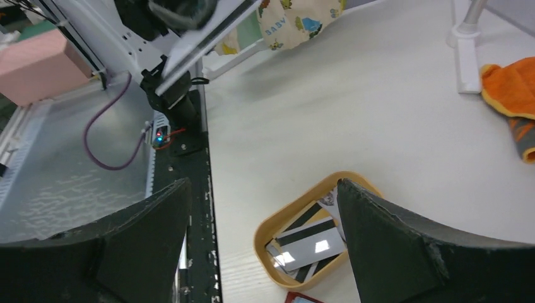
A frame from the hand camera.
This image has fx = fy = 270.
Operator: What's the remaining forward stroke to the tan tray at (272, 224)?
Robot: 90 millimetres
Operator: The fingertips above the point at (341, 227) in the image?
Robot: yes
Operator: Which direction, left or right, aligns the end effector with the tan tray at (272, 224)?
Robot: right
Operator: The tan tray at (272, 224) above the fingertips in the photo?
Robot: no
